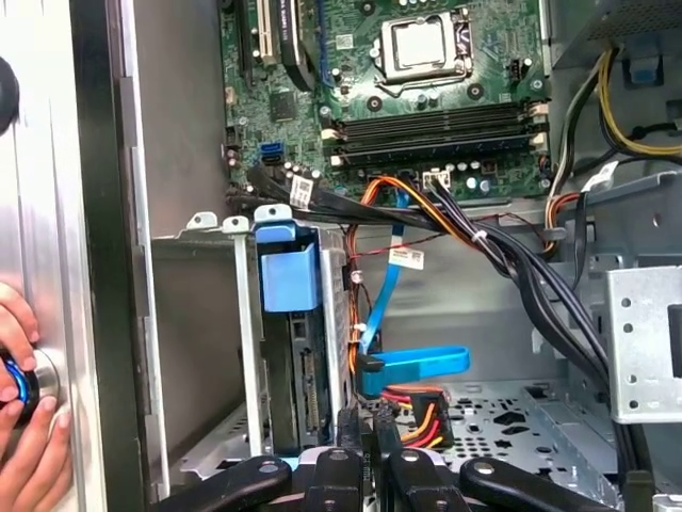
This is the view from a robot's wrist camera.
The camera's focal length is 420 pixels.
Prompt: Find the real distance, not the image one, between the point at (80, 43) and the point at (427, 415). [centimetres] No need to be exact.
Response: 22 cm

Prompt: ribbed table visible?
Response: Nope

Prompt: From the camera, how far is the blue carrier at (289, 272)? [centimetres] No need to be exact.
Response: 19 cm

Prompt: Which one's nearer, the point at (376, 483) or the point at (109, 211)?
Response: The point at (376, 483)

